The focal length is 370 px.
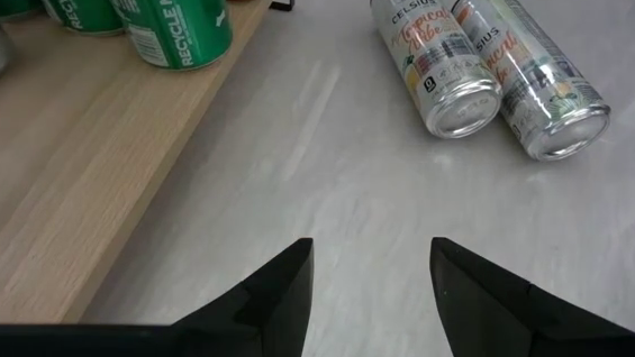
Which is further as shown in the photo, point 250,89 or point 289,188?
point 250,89

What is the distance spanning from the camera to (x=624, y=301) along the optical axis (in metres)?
0.22

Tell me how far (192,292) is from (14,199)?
0.335ft

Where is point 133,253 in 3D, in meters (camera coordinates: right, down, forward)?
(-0.114, 0.047, 0.230)

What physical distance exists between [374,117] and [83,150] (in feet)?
0.67

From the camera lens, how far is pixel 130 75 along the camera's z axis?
249mm

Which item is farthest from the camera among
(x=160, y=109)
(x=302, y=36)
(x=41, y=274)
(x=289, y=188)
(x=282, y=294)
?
(x=302, y=36)

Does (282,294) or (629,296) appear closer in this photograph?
(282,294)

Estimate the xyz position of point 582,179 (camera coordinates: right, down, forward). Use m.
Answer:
(0.207, 0.000, 0.270)

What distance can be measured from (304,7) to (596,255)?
1.109 feet

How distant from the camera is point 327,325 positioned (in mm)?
207

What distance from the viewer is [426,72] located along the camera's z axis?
0.843 ft

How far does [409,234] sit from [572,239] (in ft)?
0.38

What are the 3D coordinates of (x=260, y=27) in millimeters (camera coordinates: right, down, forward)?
(-55, -146, 358)

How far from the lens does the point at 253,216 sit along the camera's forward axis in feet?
0.81

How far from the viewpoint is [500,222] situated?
24.7 centimetres

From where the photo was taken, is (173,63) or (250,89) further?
(250,89)

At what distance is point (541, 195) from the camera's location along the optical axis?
0.26 metres

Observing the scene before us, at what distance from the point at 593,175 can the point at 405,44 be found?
0.594ft

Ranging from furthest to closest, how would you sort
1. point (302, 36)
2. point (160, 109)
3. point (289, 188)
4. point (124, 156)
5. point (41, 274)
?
point (302, 36) > point (289, 188) > point (160, 109) > point (124, 156) > point (41, 274)

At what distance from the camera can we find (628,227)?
24.7 centimetres

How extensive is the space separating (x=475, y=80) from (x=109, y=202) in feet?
0.77

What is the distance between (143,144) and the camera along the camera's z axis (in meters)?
0.22
